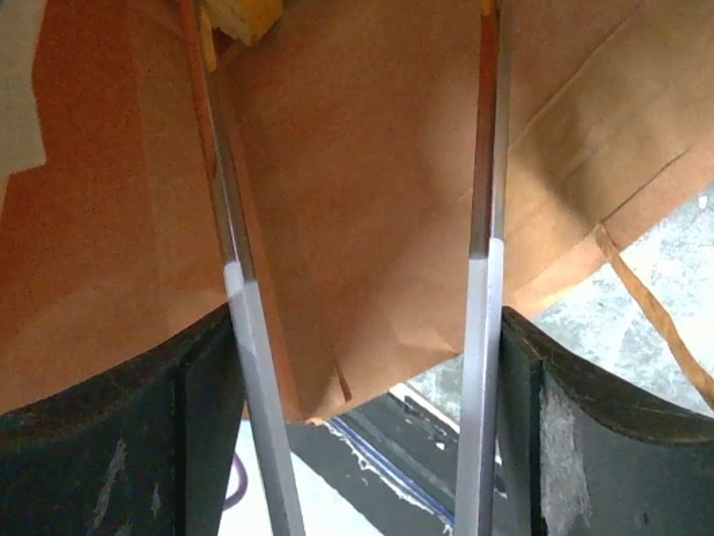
1. Can you tell how far pixel x=657, y=259 is from the camera, in meters? A rough figure will do.
0.22 m
2. Camera-to-pixel x=693, y=274 range, in meters? A rough figure will do.
0.21 m
3. what is distance of pixel x=713, y=347 to the camera
Answer in meters. A rough figure will do.
0.22 m
